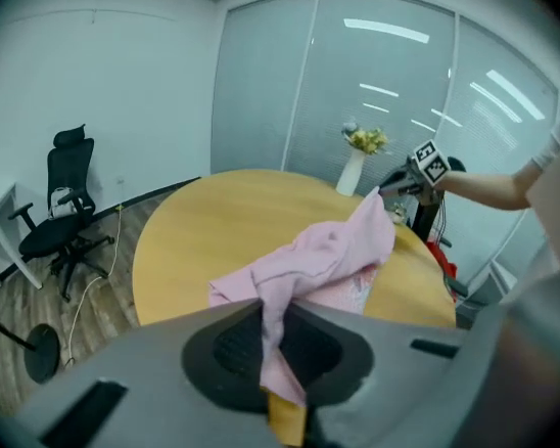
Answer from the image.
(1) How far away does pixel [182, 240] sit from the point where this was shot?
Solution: 29.7 cm
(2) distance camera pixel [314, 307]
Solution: 9.0 cm
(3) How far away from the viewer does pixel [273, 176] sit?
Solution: 74.3 cm
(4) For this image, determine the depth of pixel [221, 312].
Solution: 7.8 cm
